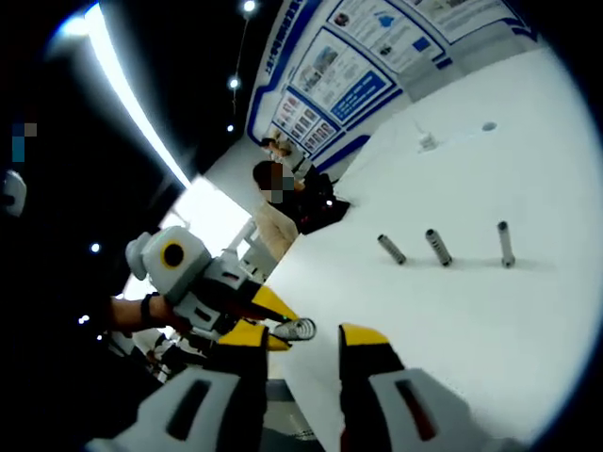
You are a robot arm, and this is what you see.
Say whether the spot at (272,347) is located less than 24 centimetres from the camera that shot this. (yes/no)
Yes.
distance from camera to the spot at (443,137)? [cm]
35.6 centimetres from the camera.
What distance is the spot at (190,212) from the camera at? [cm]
The spot at (190,212) sits about 392.4 centimetres away.
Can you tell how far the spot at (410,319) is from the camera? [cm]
18.8 centimetres, roughly.
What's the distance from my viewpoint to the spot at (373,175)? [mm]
It's about 573 millimetres away.
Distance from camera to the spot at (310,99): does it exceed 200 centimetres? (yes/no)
Yes.
